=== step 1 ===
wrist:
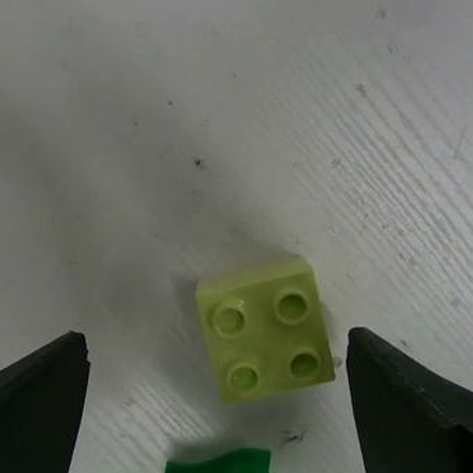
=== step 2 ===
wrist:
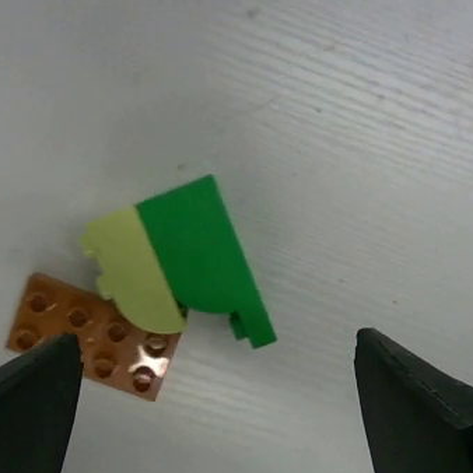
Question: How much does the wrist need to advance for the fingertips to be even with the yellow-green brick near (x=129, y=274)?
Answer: 4.2 cm

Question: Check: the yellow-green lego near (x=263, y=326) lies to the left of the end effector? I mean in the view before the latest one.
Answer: no

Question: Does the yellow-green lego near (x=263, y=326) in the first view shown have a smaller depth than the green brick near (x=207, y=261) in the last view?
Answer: yes

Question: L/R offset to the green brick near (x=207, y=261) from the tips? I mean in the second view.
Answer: left 0.5 cm

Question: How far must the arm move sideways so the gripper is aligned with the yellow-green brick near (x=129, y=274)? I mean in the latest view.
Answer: left 3.2 cm

